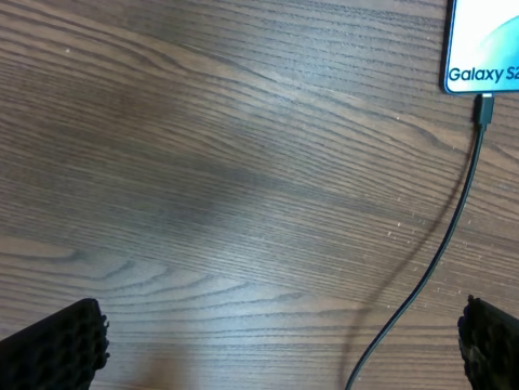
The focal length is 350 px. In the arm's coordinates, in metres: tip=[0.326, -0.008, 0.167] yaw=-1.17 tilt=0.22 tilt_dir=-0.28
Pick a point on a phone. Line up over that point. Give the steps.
Phone: pixel (496, 27)
Going straight down, the gripper lands at: (239, 174)
Offset right in the picture ≈ 0.180 m
Offset up in the picture ≈ 0.105 m
Picture right, in the arm's axes = (cos(yaw), sin(yaw)) = (cos(-1.17), sin(-1.17)) = (0.390, -0.921)
Picture up, in the arm's axes = (-sin(yaw), cos(yaw)) = (0.921, 0.390)
Move = offset right × picture right + offset up × picture up = 0.180 × (0.390, -0.921) + 0.105 × (0.921, 0.390) = (0.167, -0.125) m
Target = tip + move = (0.326, -0.008) + (0.167, -0.125) = (0.493, -0.133) m
Length of the move = √(0.167² + (-0.125)²) = 0.209 m
Lined up already (within 0.02 m)? 0.209 ≥ 0.02, so no
